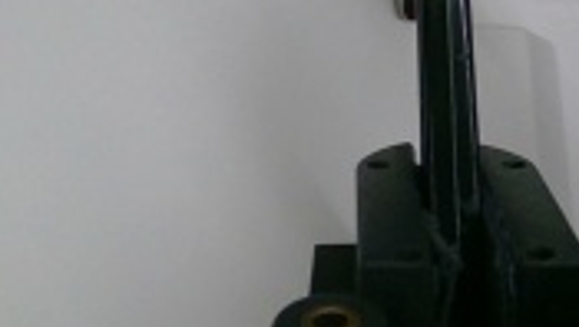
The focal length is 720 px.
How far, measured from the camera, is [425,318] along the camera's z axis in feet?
0.247

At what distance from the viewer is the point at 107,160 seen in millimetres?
169

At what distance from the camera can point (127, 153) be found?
170mm

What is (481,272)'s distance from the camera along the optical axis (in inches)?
3.40

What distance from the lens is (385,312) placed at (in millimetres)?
75

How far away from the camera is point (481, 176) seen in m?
0.093

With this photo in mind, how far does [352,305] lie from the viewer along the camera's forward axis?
0.236ft

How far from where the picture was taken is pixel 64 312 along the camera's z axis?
148 millimetres
